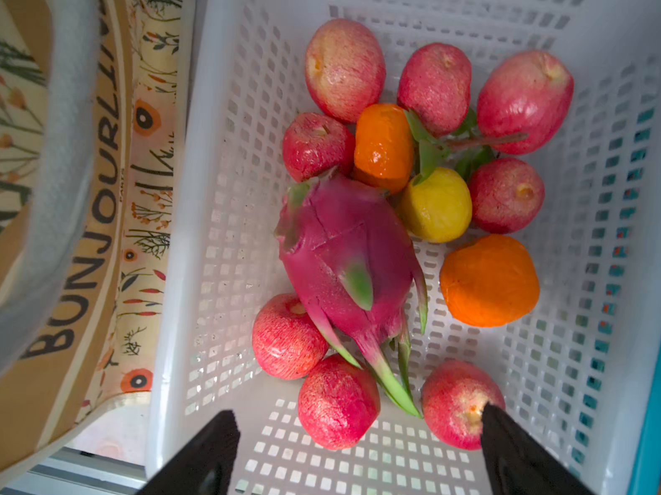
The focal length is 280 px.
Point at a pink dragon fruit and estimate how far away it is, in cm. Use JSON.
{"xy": [346, 251], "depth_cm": 16.4}
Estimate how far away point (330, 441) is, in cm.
19.2
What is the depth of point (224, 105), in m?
0.164
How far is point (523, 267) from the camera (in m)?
0.187
